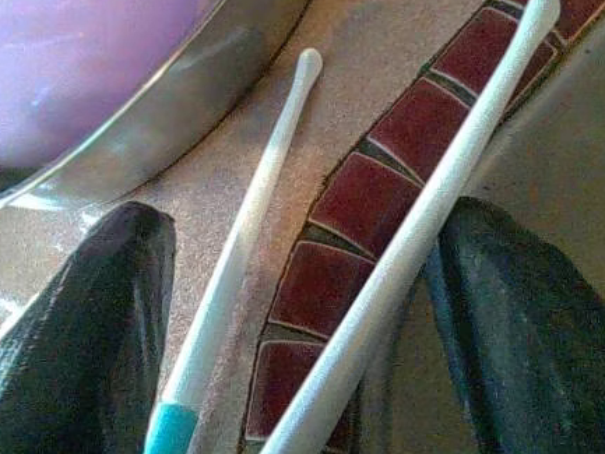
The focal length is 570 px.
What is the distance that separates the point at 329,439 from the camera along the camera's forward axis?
0.09m

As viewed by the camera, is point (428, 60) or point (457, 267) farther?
point (428, 60)

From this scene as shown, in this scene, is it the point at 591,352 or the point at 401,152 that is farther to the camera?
the point at 401,152

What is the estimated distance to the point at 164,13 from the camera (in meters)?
0.14

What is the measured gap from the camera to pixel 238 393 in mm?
98

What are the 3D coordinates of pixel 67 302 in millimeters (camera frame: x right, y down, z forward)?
(-29, 9, 68)

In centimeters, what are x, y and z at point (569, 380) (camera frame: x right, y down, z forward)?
(2.9, 1.7, 6.4)

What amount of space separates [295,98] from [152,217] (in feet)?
0.16

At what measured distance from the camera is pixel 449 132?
0.11 metres

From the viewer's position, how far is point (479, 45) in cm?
10.7

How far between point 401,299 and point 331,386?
0.062 feet

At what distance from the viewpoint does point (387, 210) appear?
0.345ft

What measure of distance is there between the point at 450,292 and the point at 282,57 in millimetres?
81

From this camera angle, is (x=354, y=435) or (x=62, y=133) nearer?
(x=354, y=435)

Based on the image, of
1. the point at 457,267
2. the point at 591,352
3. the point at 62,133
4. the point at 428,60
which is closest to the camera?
the point at 591,352

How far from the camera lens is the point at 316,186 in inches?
4.41

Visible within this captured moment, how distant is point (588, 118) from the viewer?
0.12 m

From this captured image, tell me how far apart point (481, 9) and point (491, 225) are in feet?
0.16

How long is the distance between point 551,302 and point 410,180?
0.04m

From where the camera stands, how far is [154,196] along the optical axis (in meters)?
0.15

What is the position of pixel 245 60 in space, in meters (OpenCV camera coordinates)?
(-0.015, -0.042, 0.139)

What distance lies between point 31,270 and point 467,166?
16.0 centimetres

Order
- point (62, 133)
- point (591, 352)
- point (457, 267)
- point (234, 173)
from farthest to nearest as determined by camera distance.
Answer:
point (62, 133) → point (234, 173) → point (457, 267) → point (591, 352)
